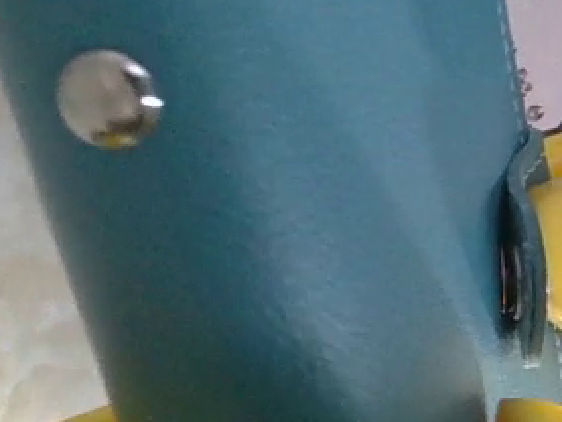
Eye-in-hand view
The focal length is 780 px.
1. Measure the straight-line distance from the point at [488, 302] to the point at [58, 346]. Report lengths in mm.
about 220 mm
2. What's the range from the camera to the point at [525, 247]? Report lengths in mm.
about 100 mm
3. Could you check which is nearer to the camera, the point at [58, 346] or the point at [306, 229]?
the point at [306, 229]
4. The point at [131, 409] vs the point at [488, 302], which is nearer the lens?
the point at [131, 409]
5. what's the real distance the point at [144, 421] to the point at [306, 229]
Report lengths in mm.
about 22 mm
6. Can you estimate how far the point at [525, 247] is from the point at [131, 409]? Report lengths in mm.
about 55 mm
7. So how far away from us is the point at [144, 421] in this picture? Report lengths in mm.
about 68 mm
